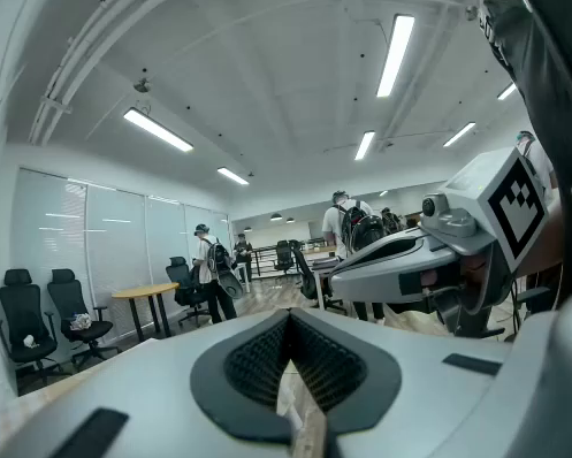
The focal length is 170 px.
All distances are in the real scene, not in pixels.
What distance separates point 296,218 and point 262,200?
4.661 feet

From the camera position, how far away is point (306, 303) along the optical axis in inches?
113.05

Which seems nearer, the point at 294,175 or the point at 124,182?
the point at 124,182

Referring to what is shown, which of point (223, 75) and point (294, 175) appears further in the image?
point (294, 175)

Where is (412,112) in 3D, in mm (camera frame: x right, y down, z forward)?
(2805, -2575, 2904)

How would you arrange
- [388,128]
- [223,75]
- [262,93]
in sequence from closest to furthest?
[223,75], [262,93], [388,128]

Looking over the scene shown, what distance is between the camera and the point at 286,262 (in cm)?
503.7

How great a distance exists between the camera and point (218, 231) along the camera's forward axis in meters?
4.911

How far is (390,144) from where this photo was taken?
346.5cm

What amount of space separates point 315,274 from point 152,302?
2.487m

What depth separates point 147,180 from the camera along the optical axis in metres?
2.733

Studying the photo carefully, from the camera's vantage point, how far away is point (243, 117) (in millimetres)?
3091

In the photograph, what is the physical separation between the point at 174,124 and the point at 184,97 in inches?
20.72

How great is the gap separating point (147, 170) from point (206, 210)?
1945 millimetres

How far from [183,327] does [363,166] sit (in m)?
5.925

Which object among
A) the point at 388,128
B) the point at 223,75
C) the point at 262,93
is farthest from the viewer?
the point at 388,128

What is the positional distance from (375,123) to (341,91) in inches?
59.06

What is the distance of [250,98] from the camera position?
8.629 ft

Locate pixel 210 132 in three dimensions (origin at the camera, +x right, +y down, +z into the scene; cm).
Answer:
(-159.2, -201.9, 319.7)

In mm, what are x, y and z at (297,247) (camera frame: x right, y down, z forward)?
(149, 246, 2229)

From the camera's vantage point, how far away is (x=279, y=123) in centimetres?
343.1

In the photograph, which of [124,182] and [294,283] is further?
[294,283]

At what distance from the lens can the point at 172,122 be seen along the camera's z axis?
2416 mm
